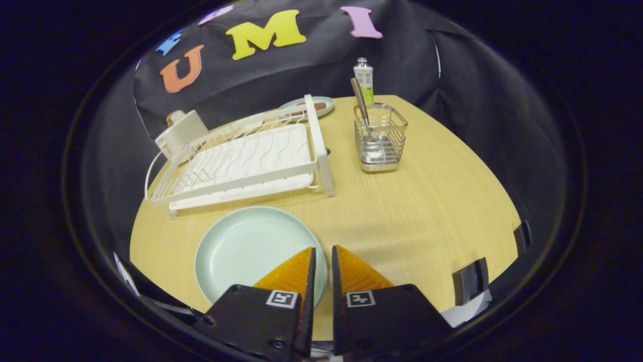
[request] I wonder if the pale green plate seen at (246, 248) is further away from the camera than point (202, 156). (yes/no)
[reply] No.
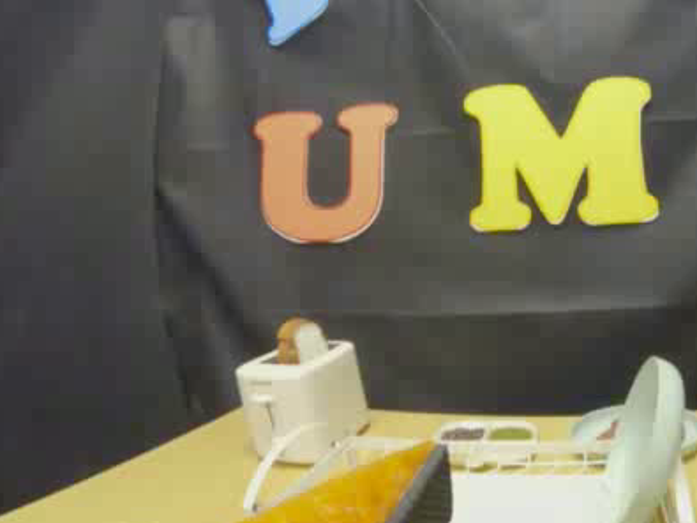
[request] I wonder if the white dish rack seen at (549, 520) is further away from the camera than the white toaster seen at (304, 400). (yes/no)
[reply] No.
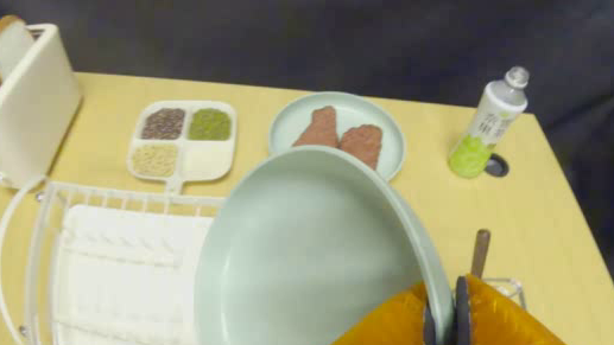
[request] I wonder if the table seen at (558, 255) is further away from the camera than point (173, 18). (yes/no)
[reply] No.
